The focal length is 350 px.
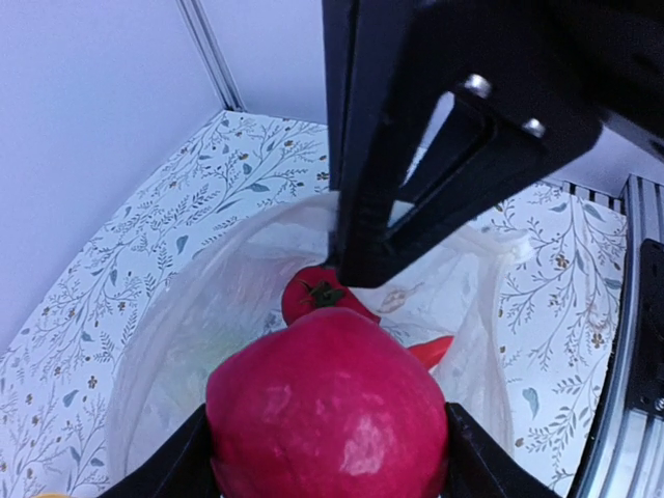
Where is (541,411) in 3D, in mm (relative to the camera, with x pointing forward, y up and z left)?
(239, -141, -179)

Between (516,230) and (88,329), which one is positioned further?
(88,329)

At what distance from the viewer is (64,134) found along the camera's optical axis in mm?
423

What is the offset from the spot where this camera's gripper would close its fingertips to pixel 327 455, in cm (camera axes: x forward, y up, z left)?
(-2.7, 0.7, 0.1)

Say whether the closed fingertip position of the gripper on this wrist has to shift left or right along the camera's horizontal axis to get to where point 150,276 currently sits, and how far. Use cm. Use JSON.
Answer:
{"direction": "left", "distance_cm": 23.3}

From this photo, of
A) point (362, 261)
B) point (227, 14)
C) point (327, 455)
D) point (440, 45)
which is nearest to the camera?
point (440, 45)

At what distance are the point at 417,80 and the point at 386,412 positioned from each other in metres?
0.068

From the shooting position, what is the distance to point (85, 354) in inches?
14.46

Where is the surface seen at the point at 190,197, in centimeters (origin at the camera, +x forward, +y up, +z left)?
(50.2, 7.1, 20.8)

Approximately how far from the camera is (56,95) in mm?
389

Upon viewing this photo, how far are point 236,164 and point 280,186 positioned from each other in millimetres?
106

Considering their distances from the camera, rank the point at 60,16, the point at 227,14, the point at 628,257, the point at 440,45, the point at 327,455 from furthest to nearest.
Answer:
the point at 227,14 → the point at 60,16 → the point at 628,257 → the point at 327,455 → the point at 440,45

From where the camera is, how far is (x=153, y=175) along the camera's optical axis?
0.567 metres

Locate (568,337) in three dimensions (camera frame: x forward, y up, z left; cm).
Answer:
(26.9, -8.6, -22.2)

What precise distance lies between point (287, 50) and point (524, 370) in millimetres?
559

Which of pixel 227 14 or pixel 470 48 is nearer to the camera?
pixel 470 48

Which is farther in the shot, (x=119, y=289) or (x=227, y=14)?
(x=227, y=14)

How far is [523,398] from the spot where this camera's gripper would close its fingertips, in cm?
24.1

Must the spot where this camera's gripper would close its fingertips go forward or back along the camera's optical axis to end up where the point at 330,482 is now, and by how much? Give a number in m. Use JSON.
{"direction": "back", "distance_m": 0.029}

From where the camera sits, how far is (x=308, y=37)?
487 mm

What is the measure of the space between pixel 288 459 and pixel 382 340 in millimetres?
39

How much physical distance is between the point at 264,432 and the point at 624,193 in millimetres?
532

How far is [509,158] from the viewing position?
0.071 metres

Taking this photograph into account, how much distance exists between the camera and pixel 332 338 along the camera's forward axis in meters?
0.085

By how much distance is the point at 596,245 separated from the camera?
0.316m

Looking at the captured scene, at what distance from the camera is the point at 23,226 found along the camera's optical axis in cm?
40.5

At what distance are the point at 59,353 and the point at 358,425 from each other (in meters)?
0.500
